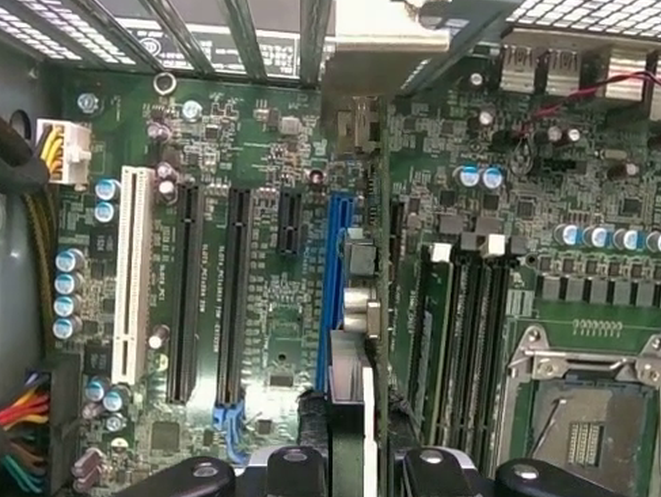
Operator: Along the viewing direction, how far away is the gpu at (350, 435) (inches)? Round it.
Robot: It's 5 inches away.
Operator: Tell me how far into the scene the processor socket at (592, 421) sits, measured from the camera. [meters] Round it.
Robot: Estimated at 0.23 meters.
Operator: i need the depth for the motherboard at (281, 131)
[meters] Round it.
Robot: Somewhere near 0.21 meters.
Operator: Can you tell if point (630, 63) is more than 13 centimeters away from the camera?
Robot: Yes.
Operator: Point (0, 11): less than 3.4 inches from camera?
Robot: No.
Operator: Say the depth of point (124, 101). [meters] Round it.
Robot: It's 0.21 meters away.
